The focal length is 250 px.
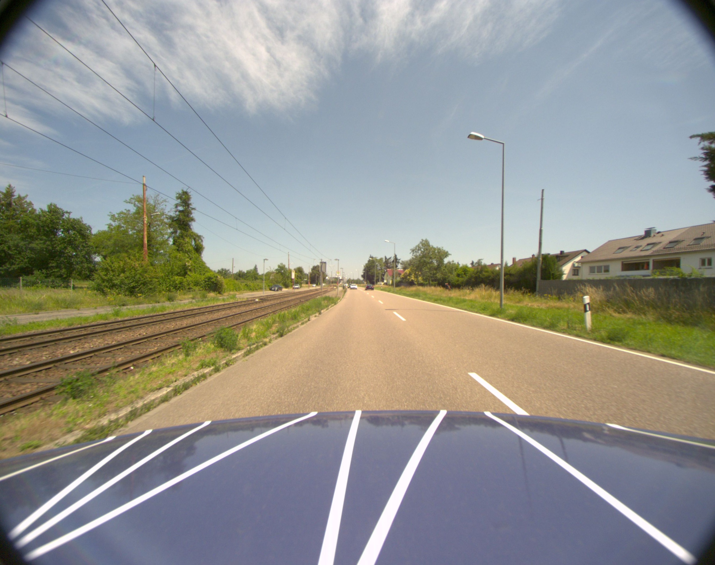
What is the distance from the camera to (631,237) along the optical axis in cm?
4625

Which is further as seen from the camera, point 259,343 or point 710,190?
point 710,190

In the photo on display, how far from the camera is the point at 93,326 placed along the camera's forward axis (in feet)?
32.3

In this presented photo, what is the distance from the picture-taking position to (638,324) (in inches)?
327

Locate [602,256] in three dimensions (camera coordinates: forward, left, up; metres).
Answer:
(46.44, -45.07, 5.36)

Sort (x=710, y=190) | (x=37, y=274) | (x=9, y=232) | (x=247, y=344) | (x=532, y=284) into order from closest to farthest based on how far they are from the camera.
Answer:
(x=247, y=344) → (x=710, y=190) → (x=532, y=284) → (x=9, y=232) → (x=37, y=274)

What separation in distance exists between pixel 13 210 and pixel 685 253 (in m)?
103

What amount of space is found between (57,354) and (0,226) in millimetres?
58834

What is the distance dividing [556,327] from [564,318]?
3.34m

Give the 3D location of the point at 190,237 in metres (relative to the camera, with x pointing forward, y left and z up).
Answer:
(41.83, 28.06, 7.92)

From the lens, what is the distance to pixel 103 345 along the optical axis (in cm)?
703

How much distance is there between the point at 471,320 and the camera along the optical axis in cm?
1082

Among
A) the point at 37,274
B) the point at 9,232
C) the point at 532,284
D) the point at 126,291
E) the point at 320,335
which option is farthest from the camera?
the point at 37,274

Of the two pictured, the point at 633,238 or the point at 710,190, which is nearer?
the point at 710,190

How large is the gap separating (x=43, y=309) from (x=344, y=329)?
18052mm

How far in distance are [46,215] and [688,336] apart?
237 ft

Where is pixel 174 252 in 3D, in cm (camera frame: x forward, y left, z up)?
(3685, 2709, 475)

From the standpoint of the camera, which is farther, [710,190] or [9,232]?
[9,232]

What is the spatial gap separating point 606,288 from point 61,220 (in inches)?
2867

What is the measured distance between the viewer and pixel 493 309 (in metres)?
13.6

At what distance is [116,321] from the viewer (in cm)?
1090

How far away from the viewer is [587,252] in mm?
57180

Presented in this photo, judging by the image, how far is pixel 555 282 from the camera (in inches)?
853
